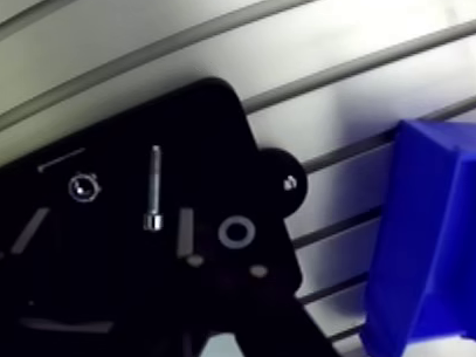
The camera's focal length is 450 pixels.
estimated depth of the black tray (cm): 24.8
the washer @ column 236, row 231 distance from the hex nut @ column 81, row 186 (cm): 9.9
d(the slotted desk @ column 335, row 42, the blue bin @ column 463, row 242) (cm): 18.6
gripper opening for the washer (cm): 2.3
